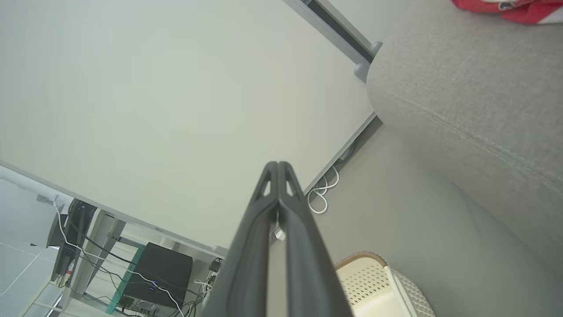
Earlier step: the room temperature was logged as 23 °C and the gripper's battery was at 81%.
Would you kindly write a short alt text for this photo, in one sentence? A tilted view past a dark gripper shows a large white board, grey upholstered furniture, a pale basket and some cables.
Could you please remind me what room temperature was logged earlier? The room temperature was logged as 23 °C.
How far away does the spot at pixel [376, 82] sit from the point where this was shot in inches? 14.9 in
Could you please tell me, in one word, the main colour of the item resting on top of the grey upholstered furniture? Red
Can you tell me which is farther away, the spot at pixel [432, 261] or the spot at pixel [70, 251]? the spot at pixel [70, 251]
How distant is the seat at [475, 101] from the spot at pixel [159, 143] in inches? 32.0 in
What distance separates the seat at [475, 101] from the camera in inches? 7.7 in
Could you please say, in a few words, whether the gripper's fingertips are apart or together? Together, with the tips closed
